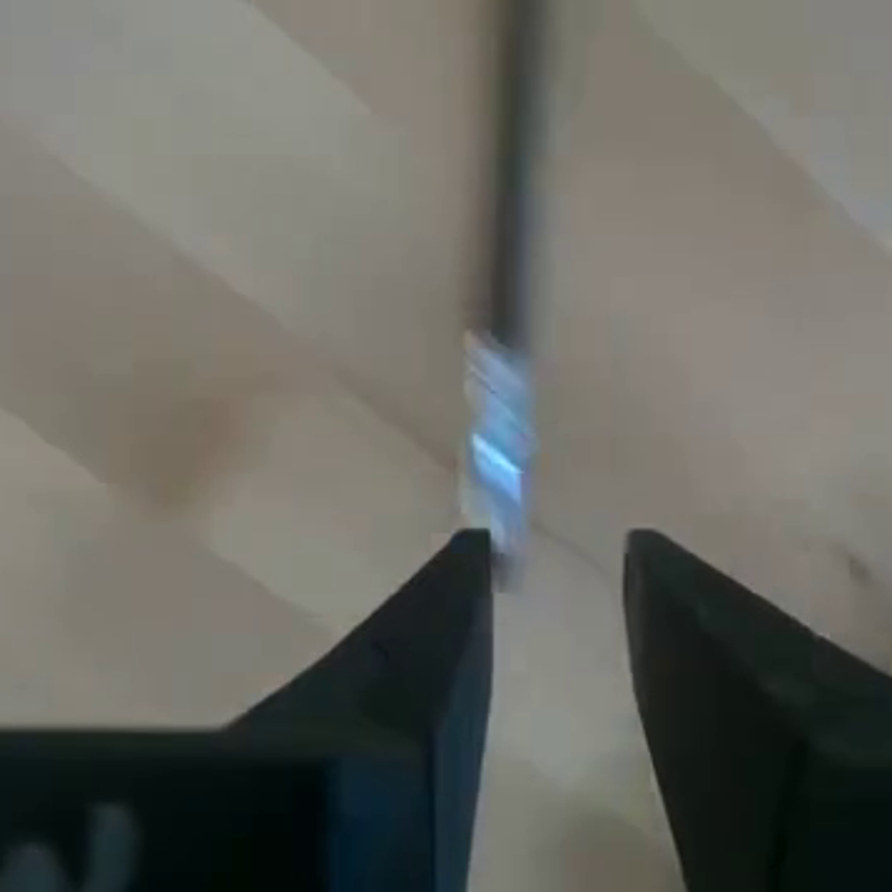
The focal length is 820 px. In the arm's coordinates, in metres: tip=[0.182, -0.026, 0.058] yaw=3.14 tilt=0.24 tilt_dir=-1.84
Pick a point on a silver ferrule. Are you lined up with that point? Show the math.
Silver ferrule: pixel (492, 457)
Going straight down, the gripper lands at: (507, 470)
Error right in the image ≈ -0.004 m
Error up in the image ≈ 0.004 m
Image right, in the arm's axes = (cos(yaw), sin(yaw)) = (cos(3.14), sin(3.14)) = (-1.000, 0.002)
Image up, in the arm's axes = (-sin(yaw), cos(yaw)) = (-0.002, -1.000)
Move = error right · image right + error up · image up = -0.004 · (-1.000, 0.002) + 0.004 · (-0.002, -1.000) = (0.004, -0.004) m
Target = tip + move = (0.182, -0.026) + (0.004, -0.004) = (0.186, -0.030) m
Distance to move = √(0.004² + (-0.004)²) = 0.006 m
Lined up (within 0.02 m)? 0.006 < 0.02, so yes
